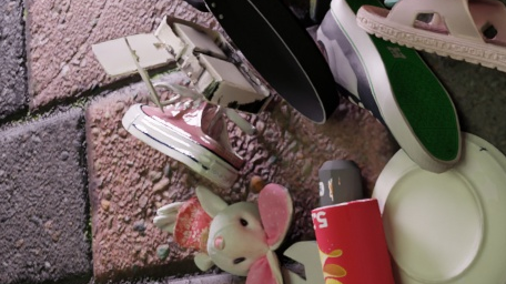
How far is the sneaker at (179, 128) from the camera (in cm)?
119.2
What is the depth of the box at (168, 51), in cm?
115.9
